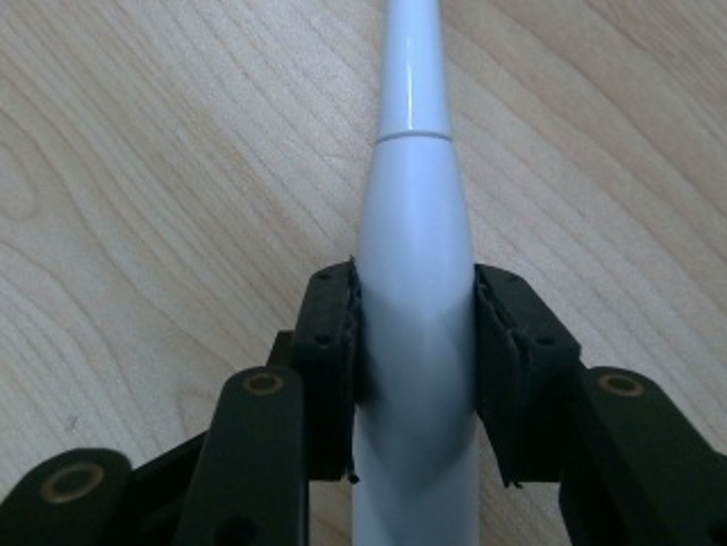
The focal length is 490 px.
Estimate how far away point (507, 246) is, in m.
0.11
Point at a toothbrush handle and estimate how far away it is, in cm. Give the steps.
Position in the image: (414, 262)
Opposite edges: (364, 341), (471, 341)
Size in the image = 471 - 364 = 107 px
Real size ≈ 1.9 cm
Depth = focal length * real size / size in the image = 490 * 1.9 / 107 = 8.7 cm
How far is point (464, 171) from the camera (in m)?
0.11
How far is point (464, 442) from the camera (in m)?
0.09
